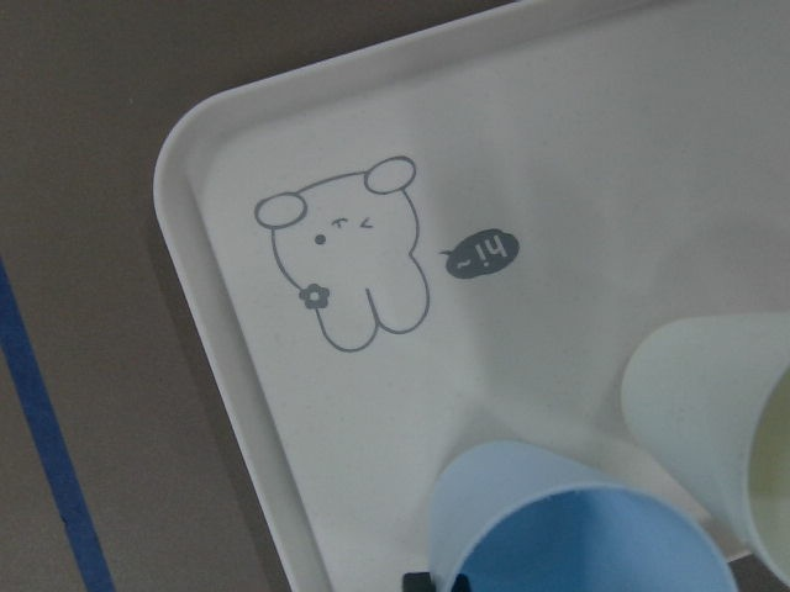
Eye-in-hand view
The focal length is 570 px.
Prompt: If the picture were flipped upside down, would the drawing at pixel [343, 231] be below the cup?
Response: yes

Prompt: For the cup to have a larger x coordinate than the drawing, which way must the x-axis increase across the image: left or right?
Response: right

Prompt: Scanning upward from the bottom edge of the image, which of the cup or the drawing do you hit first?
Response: the cup

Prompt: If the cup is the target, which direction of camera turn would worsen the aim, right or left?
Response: left

